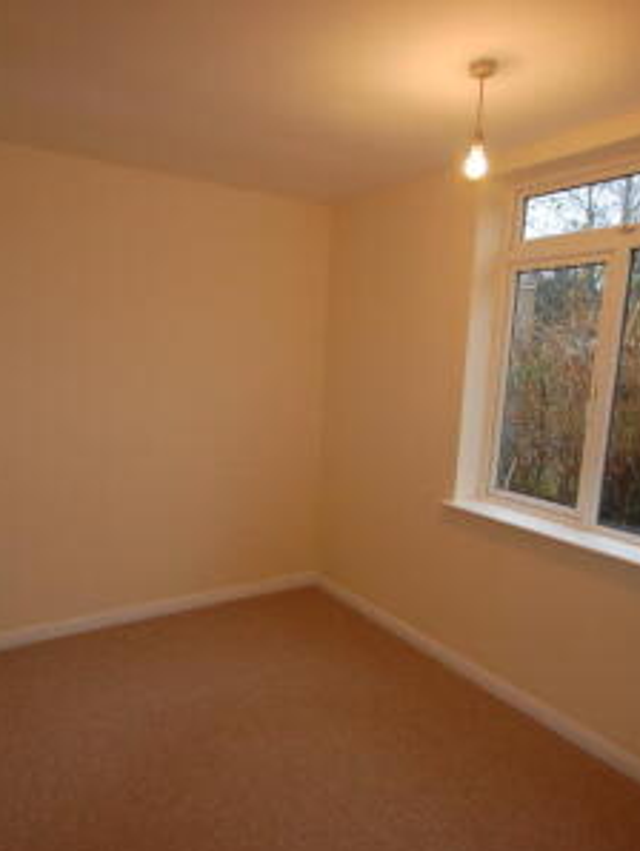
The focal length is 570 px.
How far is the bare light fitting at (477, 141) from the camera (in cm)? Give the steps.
Endpoints: (483, 56), (476, 181)
True size ≈ 39.5 cm
Size in the image = √((483 - 476)² + (181 - 56)²) = 125 px
Depth = focal length × true size / size in the image = 570 × 39.5 / 125 = 180.1 cm
